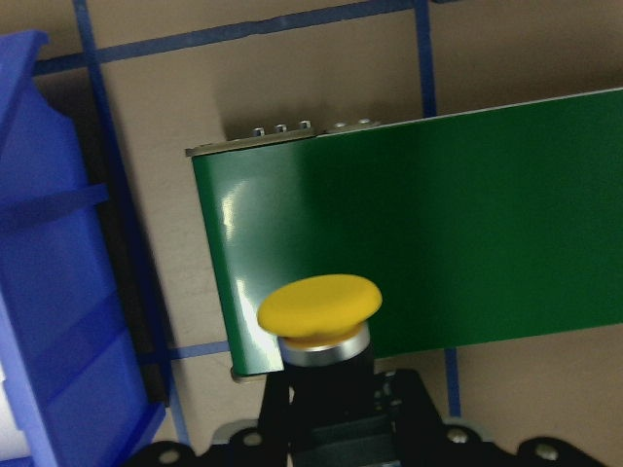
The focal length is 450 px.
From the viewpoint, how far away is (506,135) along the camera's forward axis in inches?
10.77

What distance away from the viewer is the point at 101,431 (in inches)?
12.10

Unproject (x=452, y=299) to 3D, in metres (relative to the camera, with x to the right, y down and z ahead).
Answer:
(0.091, 0.042, 0.297)

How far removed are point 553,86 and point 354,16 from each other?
0.15 m

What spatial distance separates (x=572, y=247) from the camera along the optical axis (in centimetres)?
28.9

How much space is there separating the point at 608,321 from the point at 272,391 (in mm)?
264

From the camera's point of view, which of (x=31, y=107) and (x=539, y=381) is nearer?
(x=31, y=107)

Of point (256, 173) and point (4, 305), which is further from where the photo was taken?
point (256, 173)

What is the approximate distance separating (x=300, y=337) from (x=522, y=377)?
31.8 cm

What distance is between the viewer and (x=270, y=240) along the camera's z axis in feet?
0.95

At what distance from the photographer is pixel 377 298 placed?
0.508ft

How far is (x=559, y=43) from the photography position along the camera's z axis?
0.32 m

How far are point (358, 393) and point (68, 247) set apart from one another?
0.24 metres

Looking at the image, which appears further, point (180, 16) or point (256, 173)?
point (180, 16)

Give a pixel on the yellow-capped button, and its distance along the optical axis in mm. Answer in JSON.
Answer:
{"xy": [320, 307], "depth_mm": 146}

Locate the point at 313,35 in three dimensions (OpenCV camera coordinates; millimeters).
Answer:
(0, -144, 325)

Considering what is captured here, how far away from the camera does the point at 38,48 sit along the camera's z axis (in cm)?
28.1

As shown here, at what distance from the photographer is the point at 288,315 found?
0.14 meters
